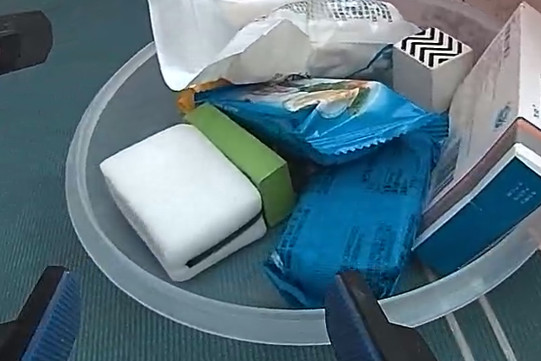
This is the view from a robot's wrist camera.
After img = np.flipud(img), which side of the white soap-like bar near (181, 195) is the blue snack packet near (326, 122) on, left or right?
right
If the arms must not cross, with one working from the image's left and the other from its right, which object goes to the left arm, the white soap-like bar near (181, 195) or the blue snack packet near (326, 122)?
the white soap-like bar
Calling sorted(objects, key=lambda o: o.y) on pixel coordinates with y pointing down, which is last, the white soap-like bar near (181, 195) or the blue snack packet near (326, 122)?
the white soap-like bar
After a quarter turn clockwise of the image, which of the blue snack packet near (326, 122) or the white soap-like bar near (181, 195) lies closer to the right edge?
the blue snack packet
